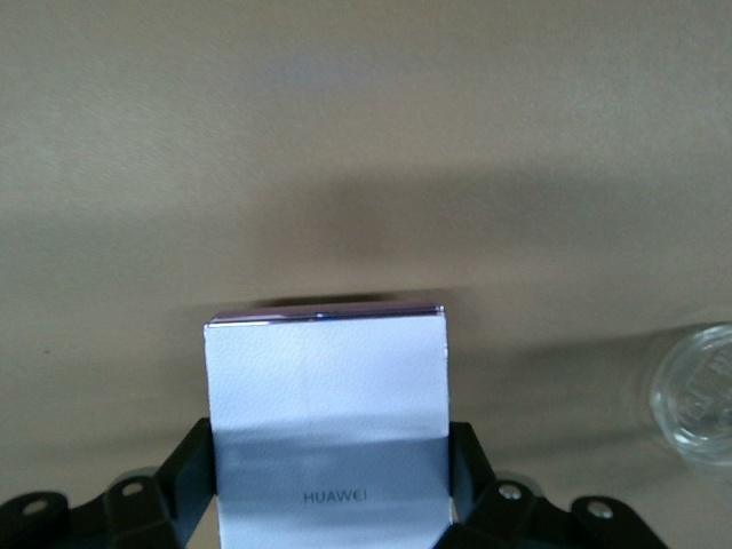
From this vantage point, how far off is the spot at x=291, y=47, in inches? 6 in
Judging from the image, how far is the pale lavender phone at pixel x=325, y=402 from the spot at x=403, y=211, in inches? 3 in
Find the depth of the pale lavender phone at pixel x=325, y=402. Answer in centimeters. 13 cm
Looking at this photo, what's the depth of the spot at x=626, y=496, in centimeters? 19 cm
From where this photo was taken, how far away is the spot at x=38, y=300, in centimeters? 16 cm
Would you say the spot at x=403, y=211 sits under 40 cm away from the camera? Yes
